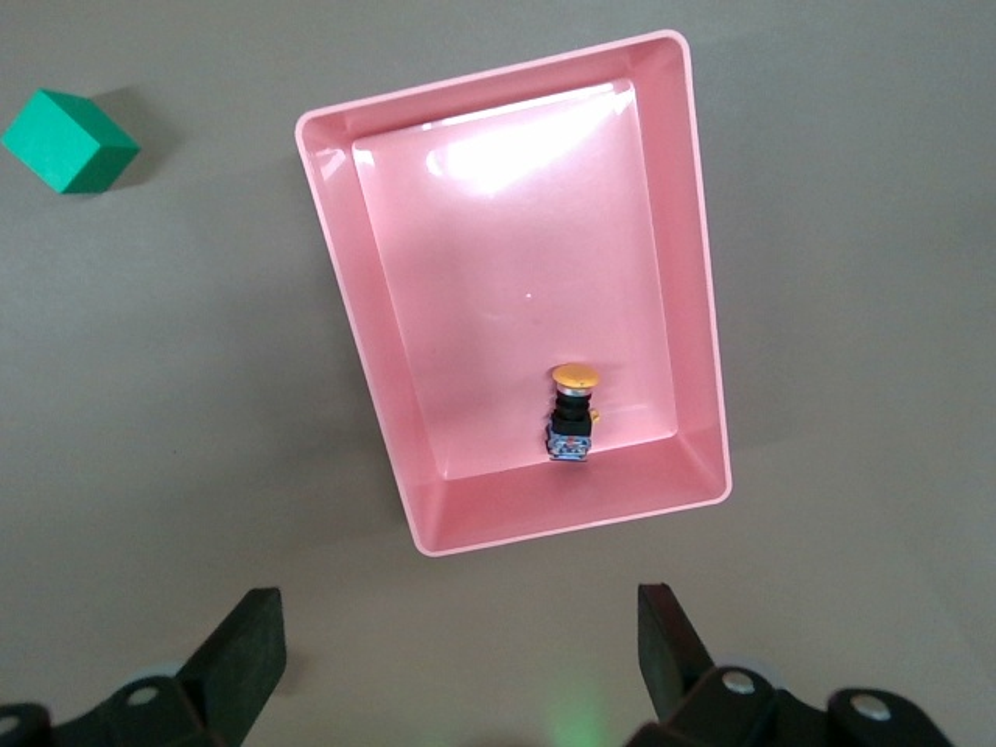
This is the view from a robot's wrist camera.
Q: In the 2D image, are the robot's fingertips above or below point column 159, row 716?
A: Above.
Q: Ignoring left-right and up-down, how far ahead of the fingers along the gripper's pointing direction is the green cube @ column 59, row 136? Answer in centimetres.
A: Around 27.2 centimetres.
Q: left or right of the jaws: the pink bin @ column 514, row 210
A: Right.
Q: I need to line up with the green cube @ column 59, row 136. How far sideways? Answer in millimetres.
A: Left by 289 millimetres.
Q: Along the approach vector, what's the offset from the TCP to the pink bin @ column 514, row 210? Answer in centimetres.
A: Around 33.4 centimetres.
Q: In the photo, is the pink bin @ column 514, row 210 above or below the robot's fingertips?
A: Above.
